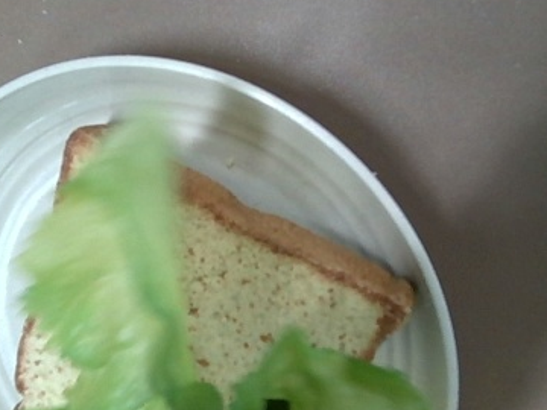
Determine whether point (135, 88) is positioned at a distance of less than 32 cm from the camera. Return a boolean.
True
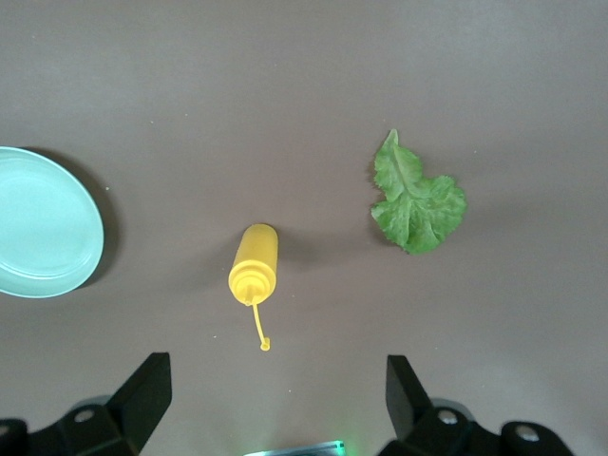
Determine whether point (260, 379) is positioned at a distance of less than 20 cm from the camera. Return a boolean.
False
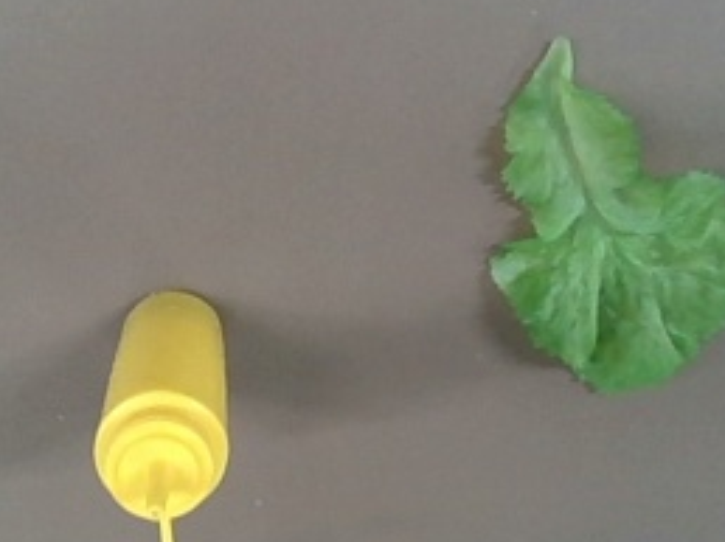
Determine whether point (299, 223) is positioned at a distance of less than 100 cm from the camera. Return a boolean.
True
